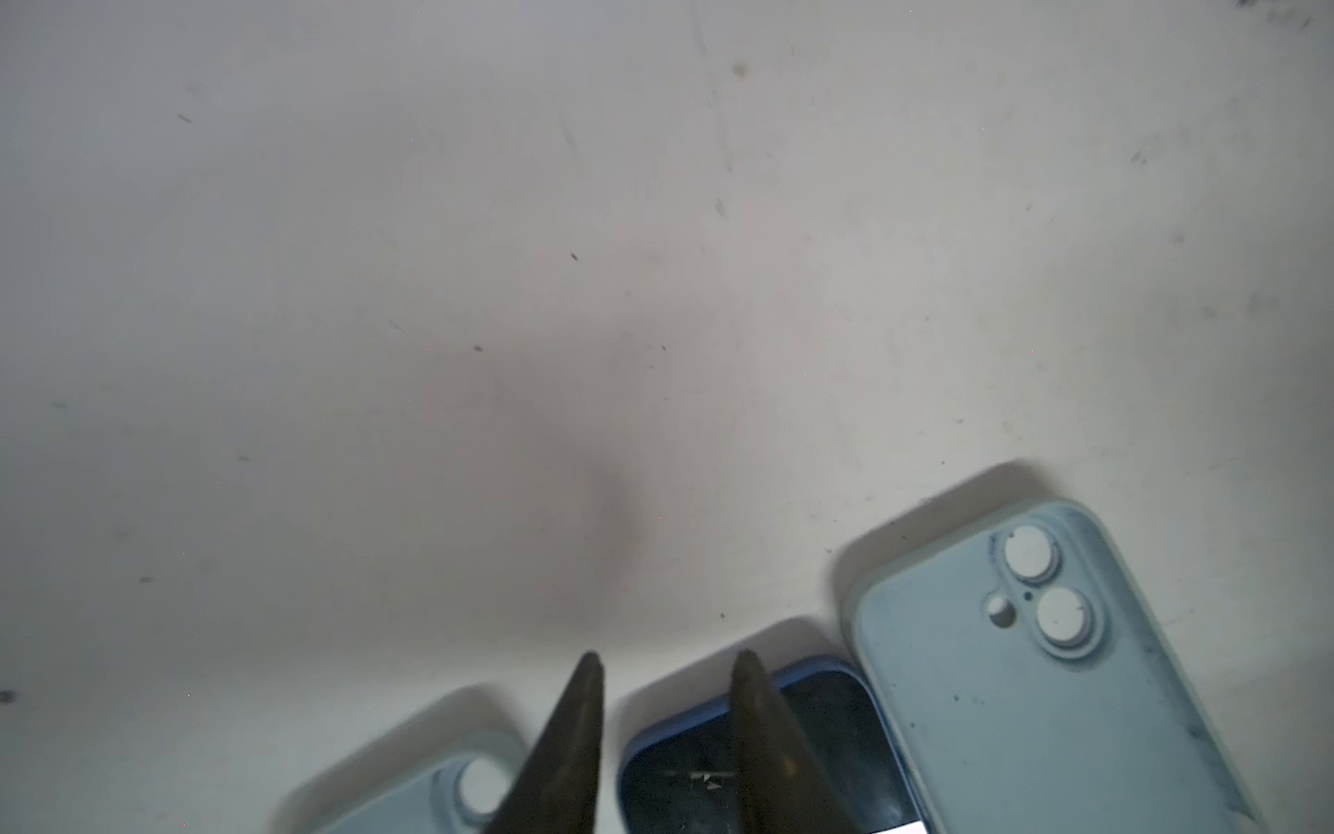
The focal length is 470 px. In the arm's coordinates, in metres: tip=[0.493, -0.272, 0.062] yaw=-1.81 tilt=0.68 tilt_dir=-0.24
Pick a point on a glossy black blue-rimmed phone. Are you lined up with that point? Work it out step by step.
Glossy black blue-rimmed phone: at (852, 737)
Where the gripper would land, going straight down: (660, 628)
Offset right in the image ~ 0.052 m
Offset up in the image ~ -0.025 m
Image right, in the arm's axes = (cos(yaw), sin(yaw)) = (cos(-1.81), sin(-1.81)) = (-0.237, -0.972)
Image up, in the arm's axes = (-sin(yaw), cos(yaw)) = (0.972, -0.237)
Move = offset right * image right + offset up * image up = 0.052 * (-0.237, -0.972) + (-0.025) * (0.972, -0.237) = (-0.037, -0.045) m
Goal = tip + move = (0.493, -0.272) + (-0.037, -0.045) = (0.456, -0.317) m
Distance to move = sqrt((-0.037)**2 + (-0.045)**2) = 0.058 m
Lined up (within 0.02 m)? 0.058 >= 0.02, so no
